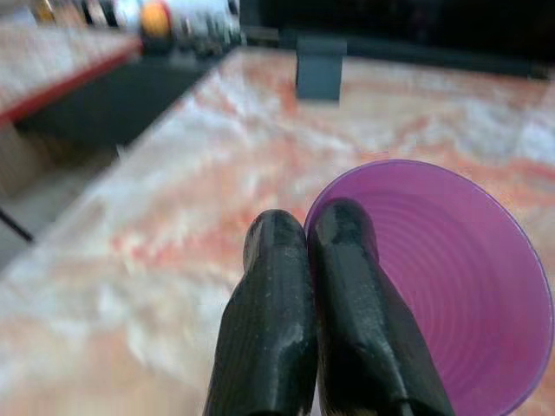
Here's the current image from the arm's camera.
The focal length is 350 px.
- Give the depth of the surface at (x=502, y=174) relative to the camera. Give it in millimeters. Number only.
= 409
- Is the surface at (x=397, y=214) nearer to the camera than the surface at (x=273, y=133), or the other way round?
= surface at (x=397, y=214)
- How far away does the surface at (x=452, y=297) sit from the point where this was shot in millimeters? Number only.
= 122
- Is the surface at (x=212, y=281) set back farther from the camera than the surface at (x=386, y=104)? True or false?
= false
